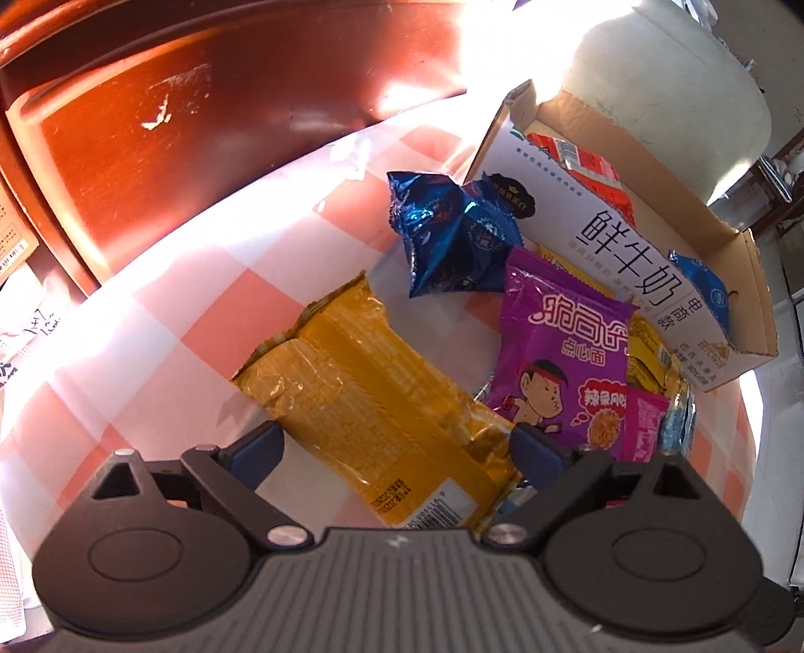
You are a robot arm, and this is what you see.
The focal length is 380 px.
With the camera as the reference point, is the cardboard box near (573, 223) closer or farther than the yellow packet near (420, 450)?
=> farther
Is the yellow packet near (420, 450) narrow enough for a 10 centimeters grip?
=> Yep
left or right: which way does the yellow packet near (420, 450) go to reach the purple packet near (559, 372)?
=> right
